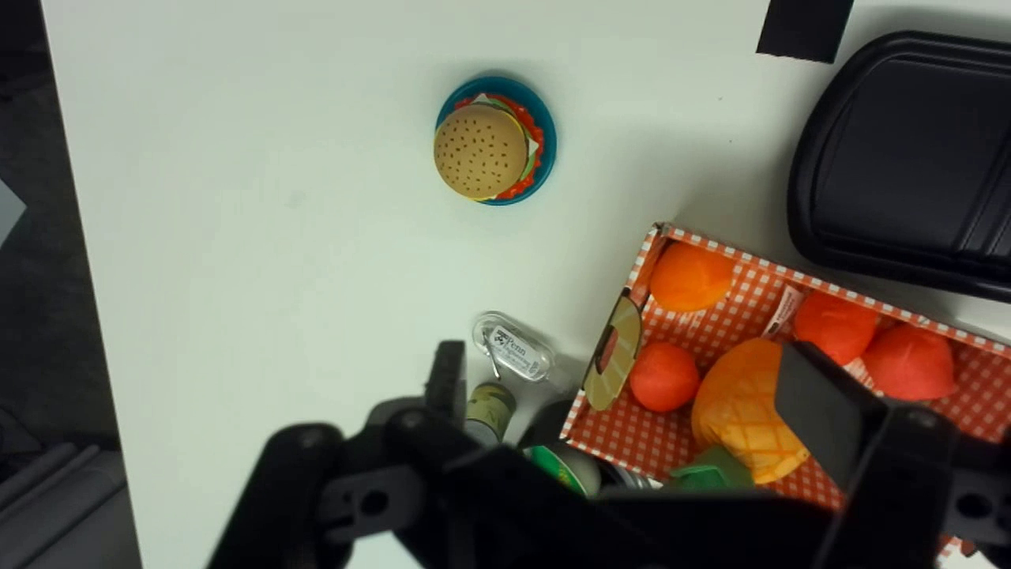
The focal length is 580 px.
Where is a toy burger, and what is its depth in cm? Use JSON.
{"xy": [496, 143], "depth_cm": 39.8}
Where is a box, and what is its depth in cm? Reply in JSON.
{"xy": [640, 439], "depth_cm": 44.3}
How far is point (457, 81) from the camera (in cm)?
45.1
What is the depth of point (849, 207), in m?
0.413
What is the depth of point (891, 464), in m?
0.093
